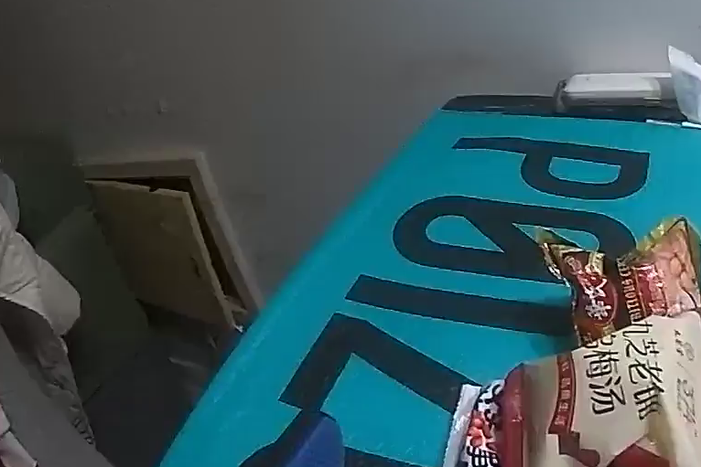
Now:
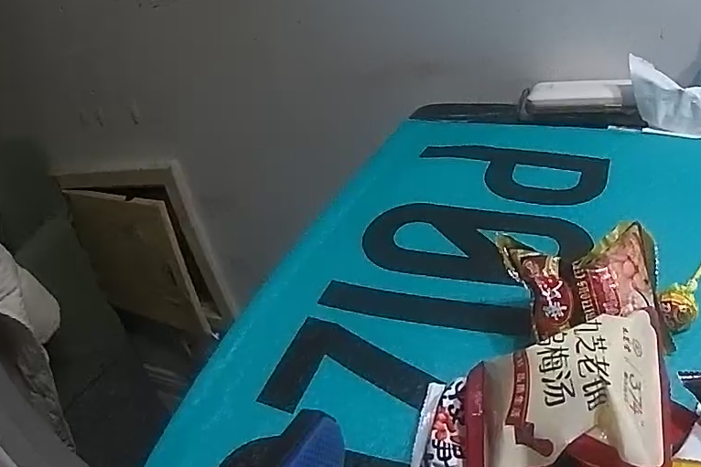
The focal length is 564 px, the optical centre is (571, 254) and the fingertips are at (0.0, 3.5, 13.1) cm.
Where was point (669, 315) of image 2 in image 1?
out of view
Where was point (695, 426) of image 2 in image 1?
out of view
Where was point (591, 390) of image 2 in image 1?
[642, 398]
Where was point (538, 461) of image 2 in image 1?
out of view
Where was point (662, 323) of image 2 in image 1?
out of view
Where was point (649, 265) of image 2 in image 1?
[696, 263]
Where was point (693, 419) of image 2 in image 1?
out of view
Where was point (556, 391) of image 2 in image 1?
[605, 398]
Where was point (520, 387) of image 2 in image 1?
[565, 392]
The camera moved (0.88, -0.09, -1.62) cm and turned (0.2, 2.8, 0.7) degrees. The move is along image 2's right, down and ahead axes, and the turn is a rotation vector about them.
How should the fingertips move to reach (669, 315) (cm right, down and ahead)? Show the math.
In image 1: out of view, so can't triangulate
Depth ≈ 32.9 cm
Right of the camera = (x − centre x) × depth ÷ focal length = (669 − 571) × 32.9 ÷ 564 = 5.7 cm
Down from the camera = (y − centre y) × depth ÷ focal length = (315 − 254) × 32.9 ÷ 564 = 3.6 cm
From the fingertips = (right, down, depth) − fingertips = (5.7, 3.6, 32.9) − (0.0, 3.5, 13.1) = (5.7, 0.1, 19.8) cm
Between the fingers? no
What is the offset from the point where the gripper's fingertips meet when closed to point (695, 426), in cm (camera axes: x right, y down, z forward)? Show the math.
In image 1: out of view, so can't triangulate
Depth ≈ 25.1 cm
Right of the camera ≈ 5.8 cm
Down from the camera ≈ 8.1 cm
From the fingertips = (right, down, depth) − fingertips = (5.8, 8.1, 25.1) − (0.0, 3.5, 13.1) = (5.8, 4.6, 12.0) cm
Between the fingers? no
